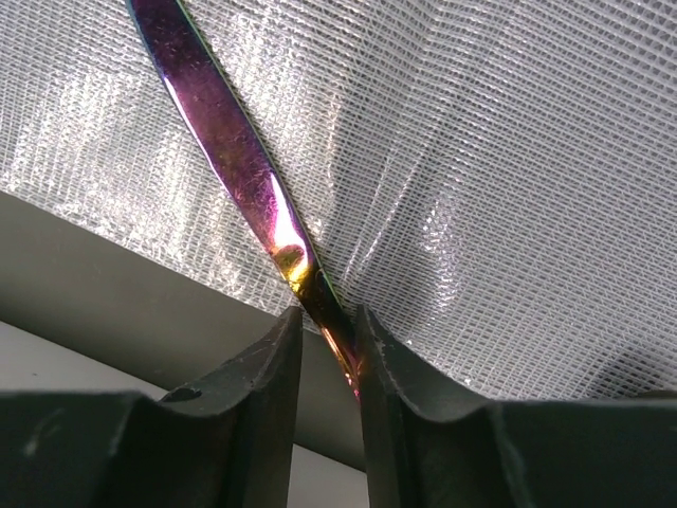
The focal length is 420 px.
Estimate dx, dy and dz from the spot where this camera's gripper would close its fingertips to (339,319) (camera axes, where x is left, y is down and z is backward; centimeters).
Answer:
(-0.4, 0.2, 0.0)

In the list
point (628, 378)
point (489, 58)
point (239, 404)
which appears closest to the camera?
point (239, 404)

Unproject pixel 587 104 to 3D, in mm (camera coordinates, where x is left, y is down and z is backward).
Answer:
(-75, -46, -123)

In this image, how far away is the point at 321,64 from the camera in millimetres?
126

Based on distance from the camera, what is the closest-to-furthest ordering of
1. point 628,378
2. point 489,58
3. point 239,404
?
point 239,404 → point 489,58 → point 628,378

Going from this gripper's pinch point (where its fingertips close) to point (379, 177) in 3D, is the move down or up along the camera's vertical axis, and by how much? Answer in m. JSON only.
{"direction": "up", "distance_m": 0.046}

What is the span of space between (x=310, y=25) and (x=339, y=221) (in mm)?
60

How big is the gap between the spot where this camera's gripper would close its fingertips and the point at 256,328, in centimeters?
2.9

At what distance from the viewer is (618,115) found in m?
0.12

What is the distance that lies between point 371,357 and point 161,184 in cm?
9.5

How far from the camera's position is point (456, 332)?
149 millimetres

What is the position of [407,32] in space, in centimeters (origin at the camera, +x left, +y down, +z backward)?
(-2.0, -6.6, -12.1)

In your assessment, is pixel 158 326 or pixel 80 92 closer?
pixel 80 92

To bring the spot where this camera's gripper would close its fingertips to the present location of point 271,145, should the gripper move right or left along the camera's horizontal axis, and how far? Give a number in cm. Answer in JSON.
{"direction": "left", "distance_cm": 1.8}

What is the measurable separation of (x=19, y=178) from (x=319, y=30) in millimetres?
118

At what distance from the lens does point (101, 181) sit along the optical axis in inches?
5.68

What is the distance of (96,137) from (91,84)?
0.02 meters

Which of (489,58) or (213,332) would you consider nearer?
(489,58)

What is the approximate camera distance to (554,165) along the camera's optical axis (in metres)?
0.13

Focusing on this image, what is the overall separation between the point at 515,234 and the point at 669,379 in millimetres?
79

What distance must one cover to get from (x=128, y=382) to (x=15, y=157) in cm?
9.2

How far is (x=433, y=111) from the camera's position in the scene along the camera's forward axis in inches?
5.02

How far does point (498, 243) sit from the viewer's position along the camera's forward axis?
138 millimetres

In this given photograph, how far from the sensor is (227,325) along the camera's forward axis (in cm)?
15.7

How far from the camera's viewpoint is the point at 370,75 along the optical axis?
0.13 meters

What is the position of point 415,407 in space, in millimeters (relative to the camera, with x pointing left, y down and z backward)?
(-12, 23, -64)

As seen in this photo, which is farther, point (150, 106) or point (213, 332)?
point (213, 332)
